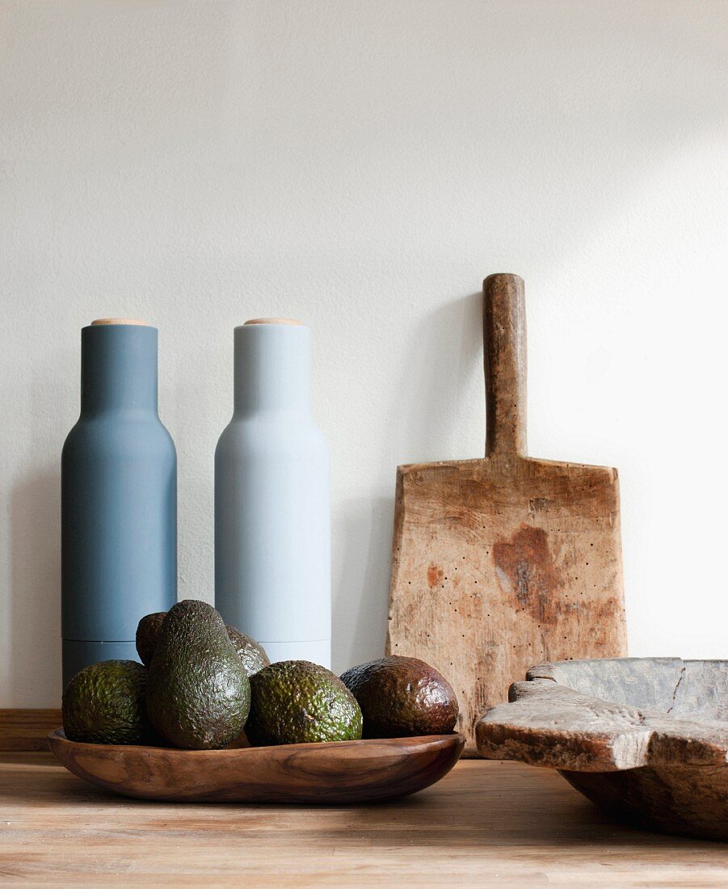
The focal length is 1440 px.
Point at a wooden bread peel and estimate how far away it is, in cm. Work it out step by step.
Pixel: (504, 545)
Edges: (476, 755), (515, 275)
Apparent size = sqrt((515 - 476)^2 + (755 - 275)^2) = 482 px
Real size: about 29.9 cm
Distance = focal length * real size / apparent size = 1440 * 29.9 / 482 = 89.3 cm
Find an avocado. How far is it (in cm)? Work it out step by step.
Pixel: (196, 679)
Edges: (187, 599), (204, 748)
Apparent size = sqrt((204 - 187)^2 + (748 - 599)^2) = 150 px
Real size: about 7.5 cm
Distance = focal length * real size / apparent size = 1440 * 7.5 / 150 = 72.0 cm
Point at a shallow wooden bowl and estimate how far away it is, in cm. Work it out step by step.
Pixel: (265, 768)
Edges: (59, 761), (453, 764)
Apparent size = sqrt((453 - 59)^2 + (764 - 761)^2) = 394 px
Real size: about 19.9 cm
Distance = focal length * real size / apparent size = 1440 * 19.9 / 394 = 72.7 cm
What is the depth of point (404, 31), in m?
0.939
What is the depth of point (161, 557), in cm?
85.5
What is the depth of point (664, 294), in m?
0.932
